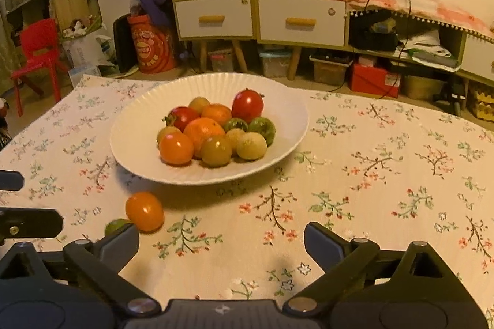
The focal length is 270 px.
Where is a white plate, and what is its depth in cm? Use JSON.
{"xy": [135, 129], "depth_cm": 29.6}
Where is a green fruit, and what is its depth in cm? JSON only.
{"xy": [261, 125], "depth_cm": 24.5}
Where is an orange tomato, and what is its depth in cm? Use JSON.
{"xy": [145, 211], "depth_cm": 21.6}
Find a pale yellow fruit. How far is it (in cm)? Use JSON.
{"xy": [234, 133], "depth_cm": 25.4}
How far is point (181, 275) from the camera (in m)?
0.19
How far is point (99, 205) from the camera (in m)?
0.26
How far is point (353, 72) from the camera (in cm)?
102.3
